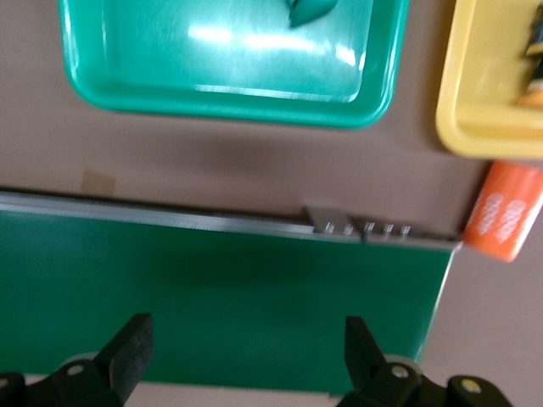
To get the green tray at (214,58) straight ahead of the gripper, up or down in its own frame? up
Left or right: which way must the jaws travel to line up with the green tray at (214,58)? left
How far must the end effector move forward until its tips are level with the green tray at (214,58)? 123 millimetres
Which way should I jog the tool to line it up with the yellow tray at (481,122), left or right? right
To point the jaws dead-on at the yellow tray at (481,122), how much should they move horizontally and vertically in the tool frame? right 195 millimetres; up 117 millimetres
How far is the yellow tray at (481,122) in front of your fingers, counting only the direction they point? 136 millimetres
